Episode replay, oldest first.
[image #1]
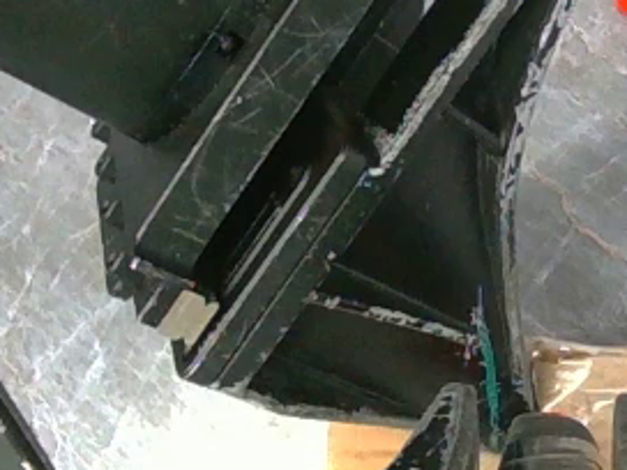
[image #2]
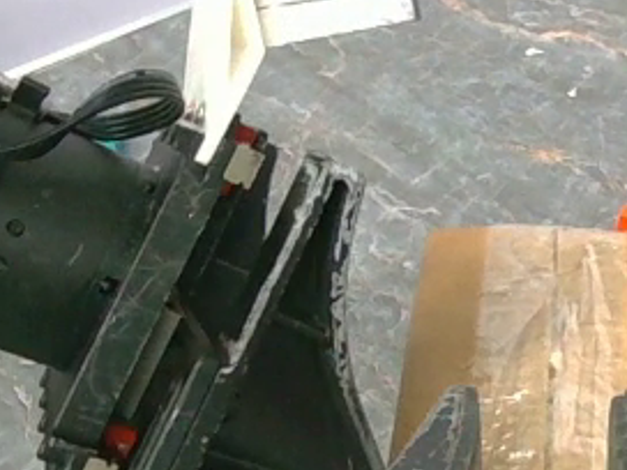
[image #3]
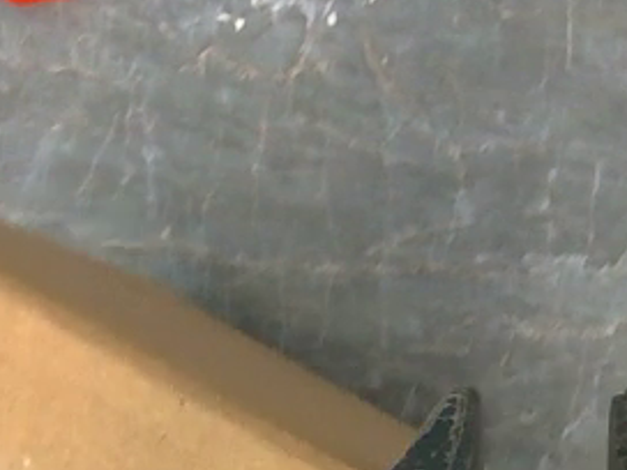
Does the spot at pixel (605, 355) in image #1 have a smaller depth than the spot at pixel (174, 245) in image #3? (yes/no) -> Yes.
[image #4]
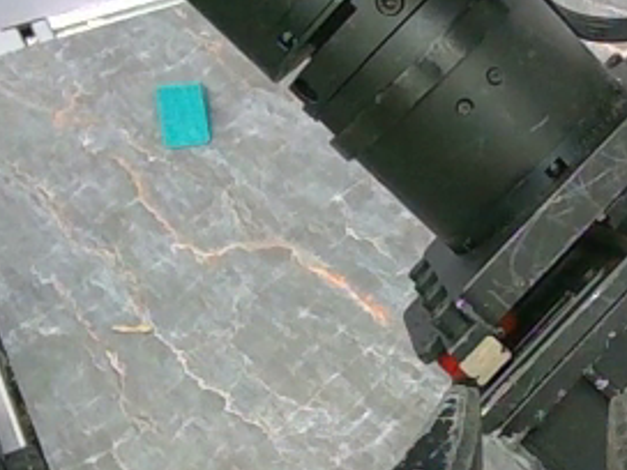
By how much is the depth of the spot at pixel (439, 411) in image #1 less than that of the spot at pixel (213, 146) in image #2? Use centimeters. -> 11.4cm.
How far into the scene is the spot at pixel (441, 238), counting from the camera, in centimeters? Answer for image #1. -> 18.8cm.
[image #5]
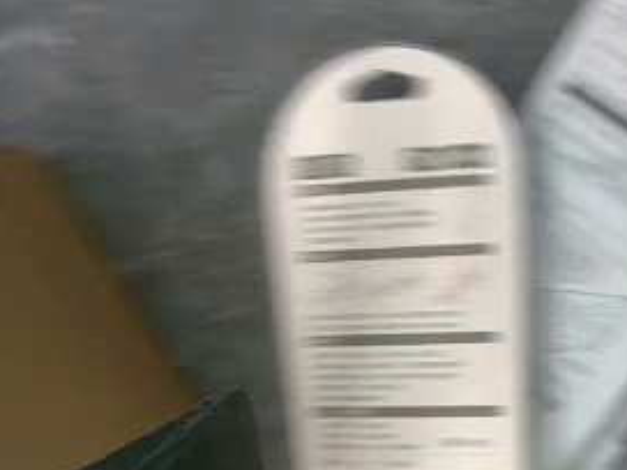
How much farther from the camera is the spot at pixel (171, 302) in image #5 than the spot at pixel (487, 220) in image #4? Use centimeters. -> 14.2cm.
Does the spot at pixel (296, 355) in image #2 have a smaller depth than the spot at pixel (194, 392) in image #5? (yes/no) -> Yes.
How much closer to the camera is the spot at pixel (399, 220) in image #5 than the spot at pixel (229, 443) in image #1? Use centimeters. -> 6.7cm.
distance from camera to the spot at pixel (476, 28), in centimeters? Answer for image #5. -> 32.6cm.
